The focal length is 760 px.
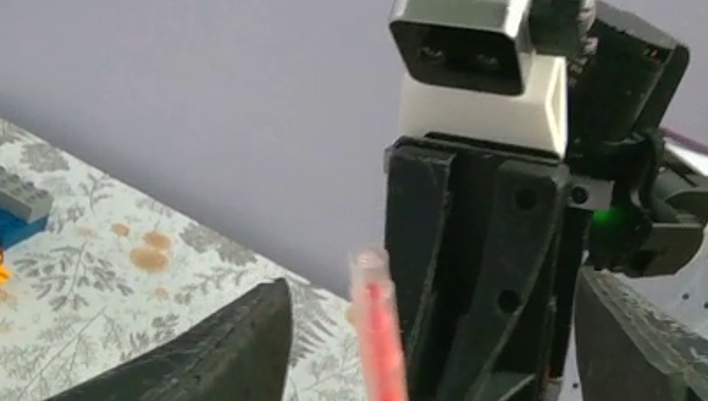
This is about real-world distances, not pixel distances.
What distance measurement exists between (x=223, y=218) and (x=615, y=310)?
2.762 feet

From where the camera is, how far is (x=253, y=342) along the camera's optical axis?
0.115 m

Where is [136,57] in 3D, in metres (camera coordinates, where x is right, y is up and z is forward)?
(-0.244, 0.163, 0.893)

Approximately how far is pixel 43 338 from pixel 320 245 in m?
0.336

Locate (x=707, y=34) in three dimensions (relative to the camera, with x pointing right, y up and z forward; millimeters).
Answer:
(351, 165, 712)

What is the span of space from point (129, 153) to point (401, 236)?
0.745m

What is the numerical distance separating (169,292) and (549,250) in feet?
1.939

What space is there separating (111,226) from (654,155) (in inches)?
25.09

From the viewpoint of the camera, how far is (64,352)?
25.76 inches

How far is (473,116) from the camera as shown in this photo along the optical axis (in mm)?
260

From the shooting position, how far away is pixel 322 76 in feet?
2.756

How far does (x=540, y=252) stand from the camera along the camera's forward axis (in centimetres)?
23.3

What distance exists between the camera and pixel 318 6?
81.5 cm

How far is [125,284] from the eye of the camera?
0.761 m

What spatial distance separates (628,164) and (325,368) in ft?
1.607

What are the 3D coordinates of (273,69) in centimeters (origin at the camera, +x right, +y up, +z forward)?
(-8.6, 14.5, 85.2)

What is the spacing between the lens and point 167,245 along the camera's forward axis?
846 mm

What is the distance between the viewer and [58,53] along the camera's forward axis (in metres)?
0.918
